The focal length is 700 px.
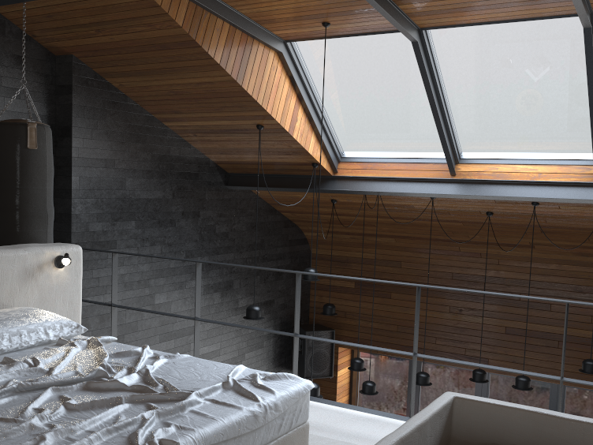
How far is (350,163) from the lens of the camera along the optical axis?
7636 millimetres

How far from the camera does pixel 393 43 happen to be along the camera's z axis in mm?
6265

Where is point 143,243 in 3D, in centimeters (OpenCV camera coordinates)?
(-156, 21, 709)

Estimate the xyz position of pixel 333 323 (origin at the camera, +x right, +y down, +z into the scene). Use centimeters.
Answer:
(53, 148, 1017)

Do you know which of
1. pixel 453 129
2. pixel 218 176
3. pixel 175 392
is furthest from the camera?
pixel 218 176

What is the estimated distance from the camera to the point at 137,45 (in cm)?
573

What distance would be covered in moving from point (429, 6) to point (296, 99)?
1.83 m

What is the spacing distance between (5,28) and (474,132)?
4.30 meters

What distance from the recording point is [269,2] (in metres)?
5.61

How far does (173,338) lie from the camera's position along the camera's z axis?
7.59 m

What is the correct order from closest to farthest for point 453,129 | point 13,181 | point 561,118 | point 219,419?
point 219,419 → point 13,181 → point 561,118 → point 453,129

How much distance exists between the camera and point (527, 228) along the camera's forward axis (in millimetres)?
7936

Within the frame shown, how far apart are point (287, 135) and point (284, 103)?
1.08 ft

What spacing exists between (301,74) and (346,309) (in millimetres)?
4250

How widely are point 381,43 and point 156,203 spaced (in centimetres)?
277

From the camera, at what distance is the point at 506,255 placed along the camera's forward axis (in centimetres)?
879

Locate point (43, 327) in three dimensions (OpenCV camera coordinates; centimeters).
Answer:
(-139, 58, 375)

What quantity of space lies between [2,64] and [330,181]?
352 centimetres

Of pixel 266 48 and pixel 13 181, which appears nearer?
pixel 13 181

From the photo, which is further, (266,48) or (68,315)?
(266,48)

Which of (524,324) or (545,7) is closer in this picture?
(545,7)

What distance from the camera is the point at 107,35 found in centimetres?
567

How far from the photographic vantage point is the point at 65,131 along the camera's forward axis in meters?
6.22
